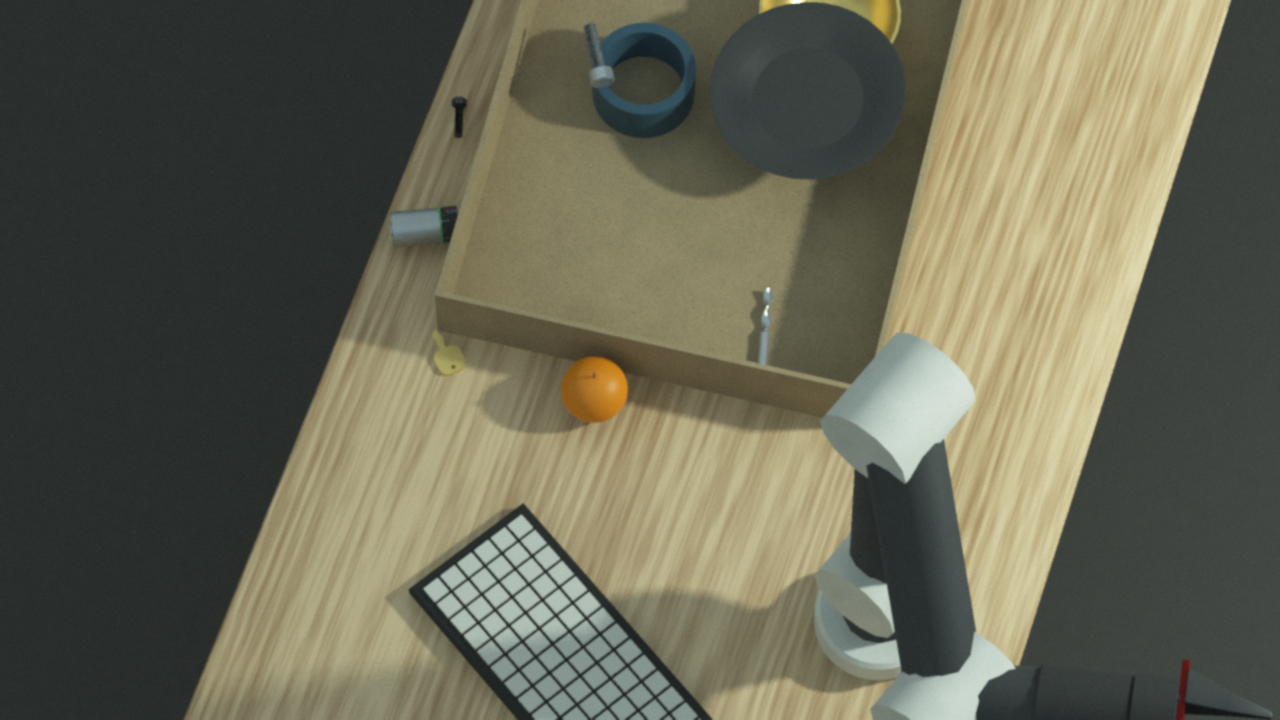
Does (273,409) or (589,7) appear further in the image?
(273,409)

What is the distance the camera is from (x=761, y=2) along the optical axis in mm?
3909

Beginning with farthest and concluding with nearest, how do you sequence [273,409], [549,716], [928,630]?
1. [273,409]
2. [549,716]
3. [928,630]

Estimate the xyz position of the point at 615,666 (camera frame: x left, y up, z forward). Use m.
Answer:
(0.021, -0.268, 3.673)

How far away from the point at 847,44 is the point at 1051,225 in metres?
0.251

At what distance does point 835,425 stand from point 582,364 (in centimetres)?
51.6

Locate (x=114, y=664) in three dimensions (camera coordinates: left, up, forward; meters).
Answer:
(0.551, -0.319, 4.405)

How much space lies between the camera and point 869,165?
12.772 ft

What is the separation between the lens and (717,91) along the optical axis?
385.5 centimetres

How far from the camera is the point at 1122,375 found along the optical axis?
4551 mm

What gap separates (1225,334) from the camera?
457.3 cm

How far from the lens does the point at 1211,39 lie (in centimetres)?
395.4

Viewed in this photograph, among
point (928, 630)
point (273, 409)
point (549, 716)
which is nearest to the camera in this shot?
point (928, 630)

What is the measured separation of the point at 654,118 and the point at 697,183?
0.239ft

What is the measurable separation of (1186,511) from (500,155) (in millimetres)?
991

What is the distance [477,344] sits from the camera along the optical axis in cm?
381.8

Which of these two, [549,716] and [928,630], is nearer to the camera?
[928,630]

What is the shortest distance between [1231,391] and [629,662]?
43.62 inches

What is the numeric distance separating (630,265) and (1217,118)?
107.3 cm

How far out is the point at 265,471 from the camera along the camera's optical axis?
14.752 feet

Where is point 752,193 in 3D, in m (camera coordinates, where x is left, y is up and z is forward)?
(-0.104, 0.154, 3.880)

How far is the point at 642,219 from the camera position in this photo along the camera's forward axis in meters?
3.868
